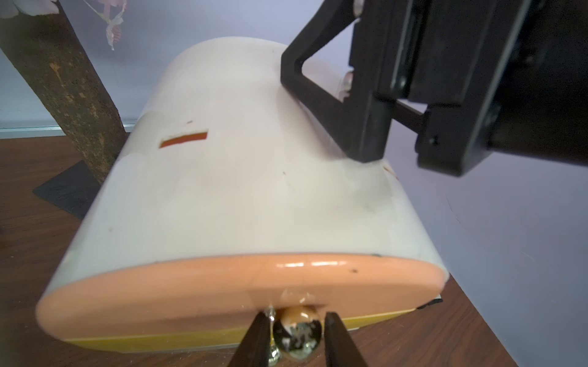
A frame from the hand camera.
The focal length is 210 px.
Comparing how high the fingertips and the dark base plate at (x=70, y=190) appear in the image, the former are lower.
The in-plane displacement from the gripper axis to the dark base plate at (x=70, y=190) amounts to 31.5 cm to the left and 3.2 cm down.
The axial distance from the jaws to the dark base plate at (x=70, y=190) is 20.1 cm.
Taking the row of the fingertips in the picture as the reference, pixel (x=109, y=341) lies below it.
